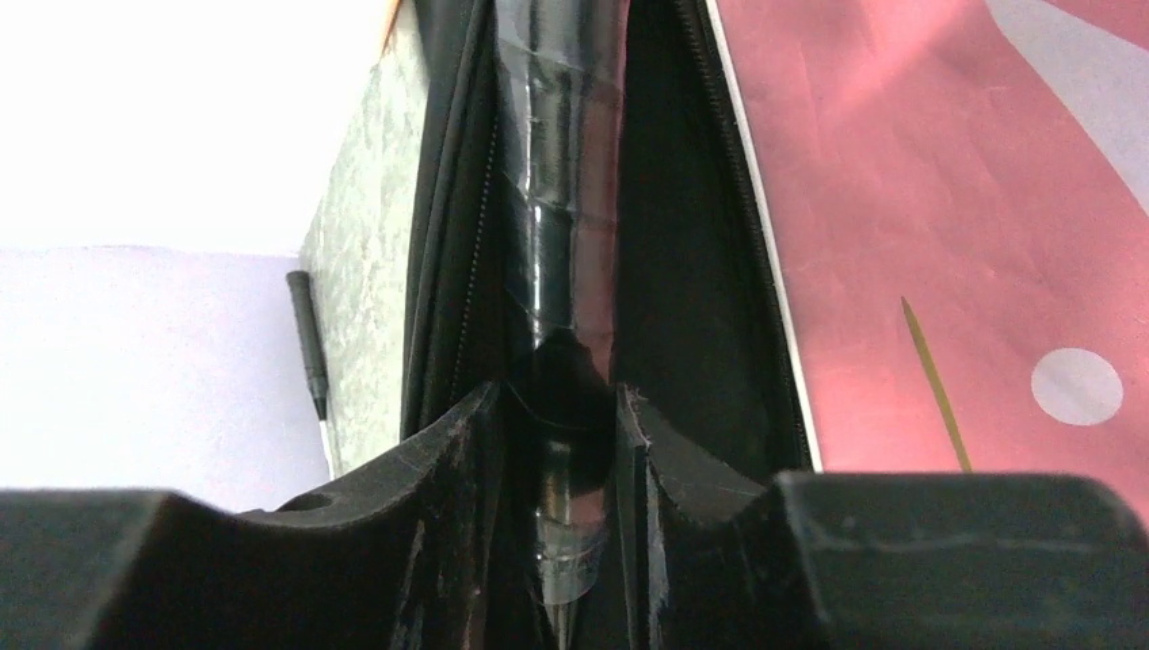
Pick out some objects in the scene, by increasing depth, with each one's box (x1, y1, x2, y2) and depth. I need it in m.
pink paper sheet: [715, 0, 1149, 521]; 0.128 m
black zipper case: [401, 0, 810, 482]; 0.180 m

